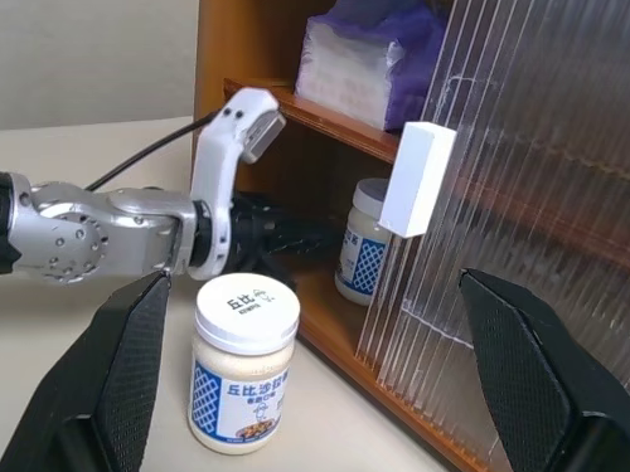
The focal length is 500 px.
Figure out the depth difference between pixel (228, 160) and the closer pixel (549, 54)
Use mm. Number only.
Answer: 102
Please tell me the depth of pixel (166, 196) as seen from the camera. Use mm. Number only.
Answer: 312
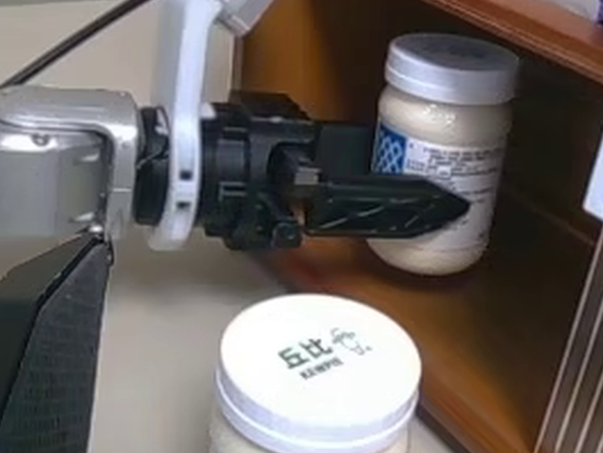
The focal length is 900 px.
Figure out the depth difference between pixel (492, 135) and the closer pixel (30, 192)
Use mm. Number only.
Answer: 49
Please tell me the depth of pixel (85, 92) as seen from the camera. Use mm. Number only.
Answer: 325
